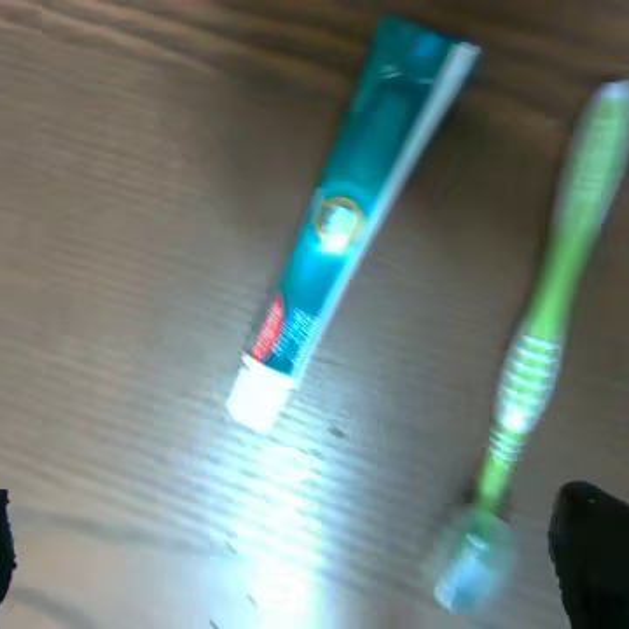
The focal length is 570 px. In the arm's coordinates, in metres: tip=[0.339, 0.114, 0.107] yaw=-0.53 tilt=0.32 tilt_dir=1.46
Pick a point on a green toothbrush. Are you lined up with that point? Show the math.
Green toothbrush: at (477, 549)
Going straight down, the gripper lands at: (305, 364)
Gap right in the image ~ 0.066 m
Gap up in the image ~ -0.074 m
Image right, in the arm's axes = (cos(yaw), sin(yaw)) = (cos(-0.53), sin(-0.53)) = (0.863, -0.506)
Image up, in the arm's axes = (-sin(yaw), cos(yaw)) = (0.506, 0.863)
Move = gap right * image right + gap up * image up = 0.066 * (0.863, -0.506) + (-0.074) * (0.506, 0.863) = (0.020, -0.097) m
New position = tip + move = (0.339, 0.114) + (0.020, -0.097) = (0.359, 0.017) m
Distance to move = sqrt(0.020**2 + (-0.097)**2) = 0.099 m
Lined up (within 0.02 m)? 0.099 >= 0.02, so no
